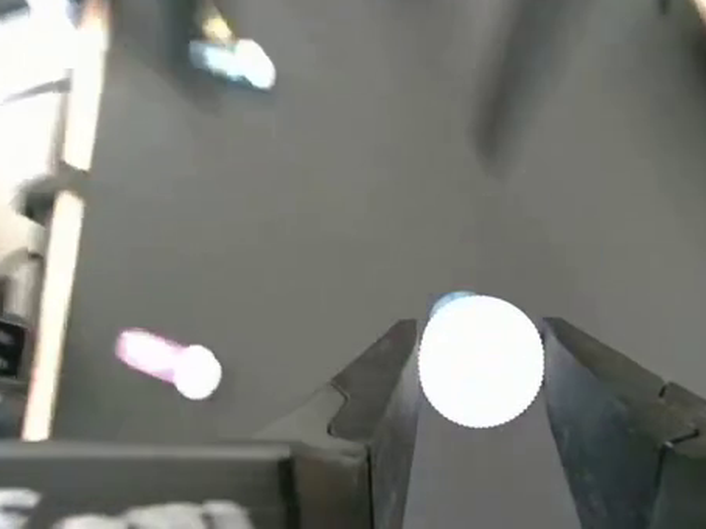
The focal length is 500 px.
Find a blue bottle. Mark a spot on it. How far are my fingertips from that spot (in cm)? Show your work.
Where the fingertips would meet: at (477, 336), depth: about 10.9 cm
Blue bottle: at (479, 358), depth: about 11.1 cm
Ahead = object depth - fingertip depth = 11.1 - 10.9 = 0.2 cm
Right of the fingertips: about 0.1 cm
Down from the fingertips: about 0.5 cm
Straight-line distance = sqrt(ahead^2 + right^2 + down^2) = sqrt(0.2^2 + 0.1^2 + 0.5^2) = 0.5 cm
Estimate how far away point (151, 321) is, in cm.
35.9
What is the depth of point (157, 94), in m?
0.456
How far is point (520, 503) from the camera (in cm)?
26.6
